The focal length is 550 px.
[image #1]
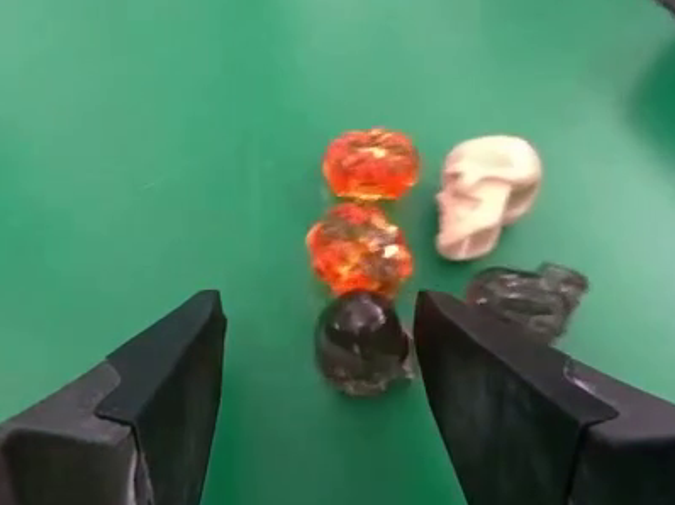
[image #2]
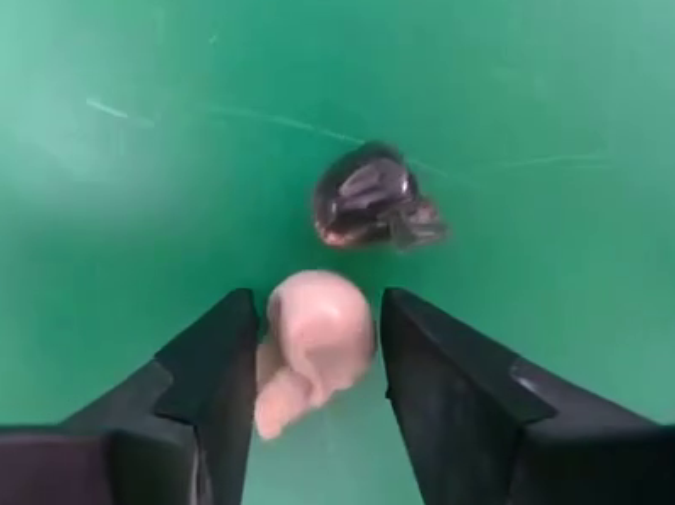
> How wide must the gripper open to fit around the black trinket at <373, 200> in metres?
0.021 metres
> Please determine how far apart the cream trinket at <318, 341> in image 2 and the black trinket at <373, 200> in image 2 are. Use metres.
Just about 0.028 metres.
